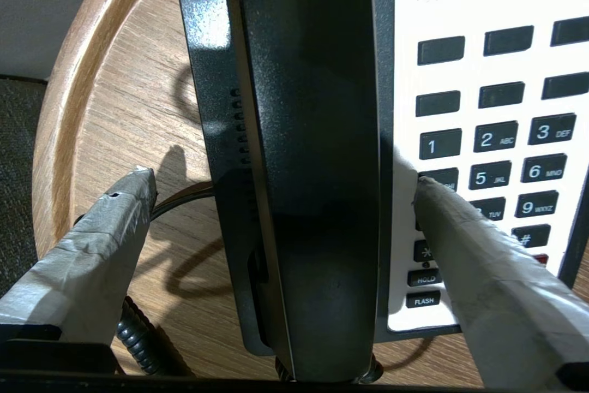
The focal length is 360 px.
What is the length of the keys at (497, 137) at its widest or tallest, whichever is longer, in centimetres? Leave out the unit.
1.5
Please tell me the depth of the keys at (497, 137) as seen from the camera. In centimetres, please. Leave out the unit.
13.1
